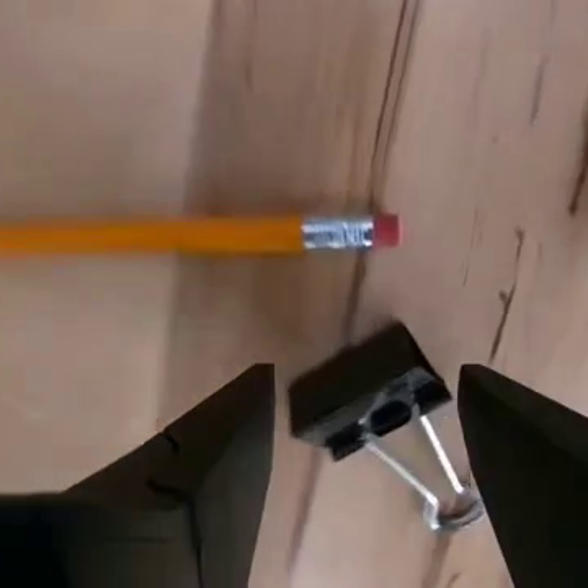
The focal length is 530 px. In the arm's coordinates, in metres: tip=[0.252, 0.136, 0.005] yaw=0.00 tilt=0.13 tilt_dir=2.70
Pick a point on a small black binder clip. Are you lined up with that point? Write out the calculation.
Small black binder clip: pixel (366, 402)
Spot straight below the gripper: (375, 370)
Offset right in the picture: about -0.002 m
Offset up in the picture: about -0.007 m
Picture right, in the arm's axes = (cos(yaw), sin(yaw)) = (cos(0.00), sin(0.00)) = (1.000, 0.000)
Picture up, in the arm's axes = (-sin(yaw), cos(yaw)) = (0.000, 1.000)
Move = offset right * picture right + offset up * picture up = -0.002 * (1.000, 0.000) + (-0.007) * (0.000, 1.000) = (-0.002, -0.007) m
Target = tip + move = (0.252, 0.136) + (-0.002, -0.007) = (0.250, 0.129) m
Distance to move = sqrt((-0.002)^2 + (-0.007)^2) = 0.007 m
Lined up (within 0.02 m)? 0.007 < 0.02, so yes
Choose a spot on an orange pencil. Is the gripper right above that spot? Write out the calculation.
Orange pencil: pixel (87, 237)
Spot straight below the gripper: (375, 370)
Offset right in the picture: about -0.064 m
Offset up in the picture: about 0.028 m
Picture right, in the arm's axes = (cos(yaw), sin(yaw)) = (cos(0.00), sin(0.00)) = (1.000, 0.000)
Picture up, in the arm's axes = (-sin(yaw), cos(yaw)) = (0.000, 1.000)
Move = offset right * picture right + offset up * picture up = -0.064 * (1.000, 0.000) + 0.028 * (0.000, 1.000) = (-0.064, 0.028) m
Target = tip + move = (0.252, 0.136) + (-0.064, 0.028) = (0.188, 0.164) m
Distance to move = sqrt((-0.064)^2 + 0.028^2) = 0.070 m
Lined up (within 0.02 m)? 0.070 >= 0.02, so no
